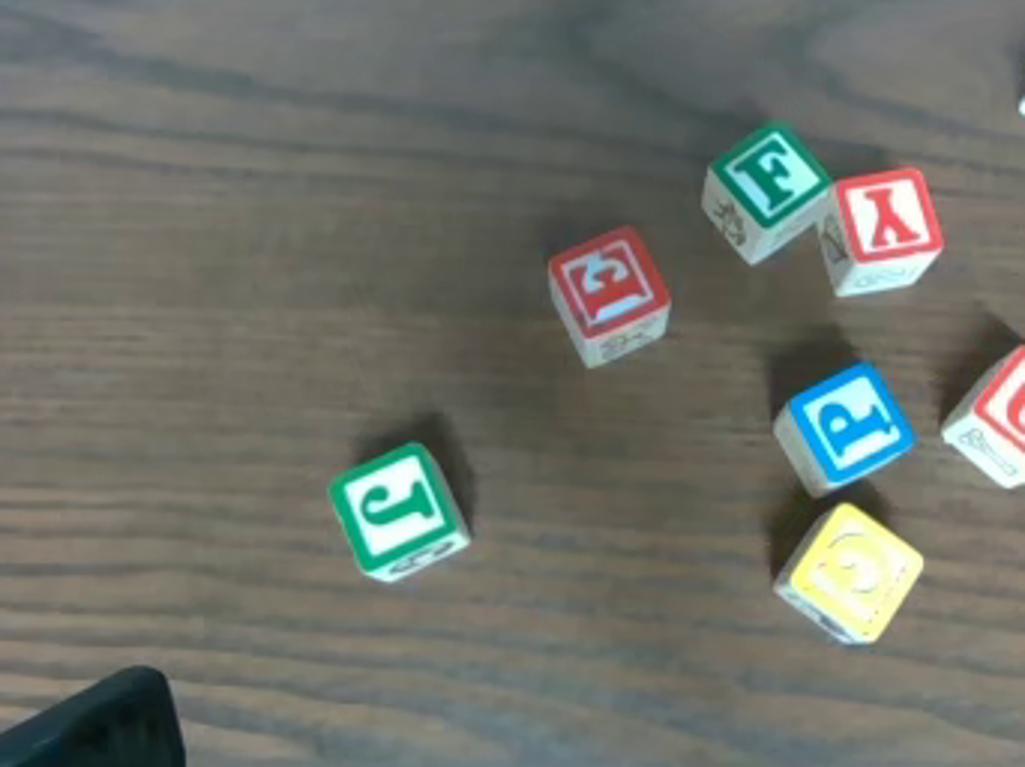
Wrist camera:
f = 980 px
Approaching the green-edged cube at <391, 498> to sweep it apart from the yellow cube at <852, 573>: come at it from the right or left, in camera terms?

right

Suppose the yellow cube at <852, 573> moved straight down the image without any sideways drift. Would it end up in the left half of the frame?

no

